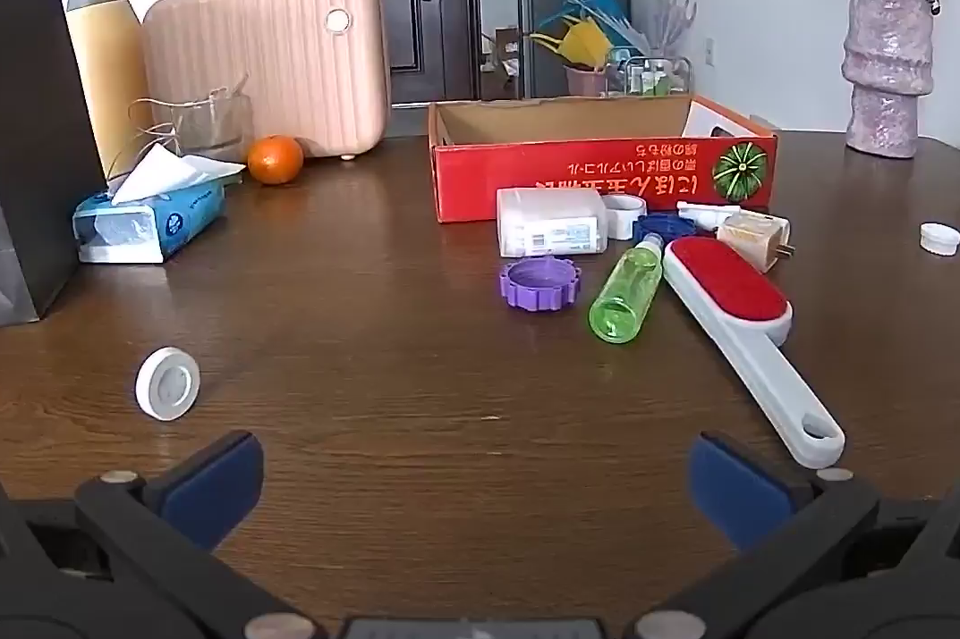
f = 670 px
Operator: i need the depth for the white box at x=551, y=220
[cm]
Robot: 50.6 centimetres
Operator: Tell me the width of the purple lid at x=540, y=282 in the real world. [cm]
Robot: 5.1 centimetres
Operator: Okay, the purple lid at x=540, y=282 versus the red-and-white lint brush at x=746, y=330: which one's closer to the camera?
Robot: the red-and-white lint brush
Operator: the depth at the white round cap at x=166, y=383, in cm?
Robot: 33.8 centimetres
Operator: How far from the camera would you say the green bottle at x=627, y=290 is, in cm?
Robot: 41.0 centimetres
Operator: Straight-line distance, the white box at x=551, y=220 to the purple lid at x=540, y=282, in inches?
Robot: 2.6 inches
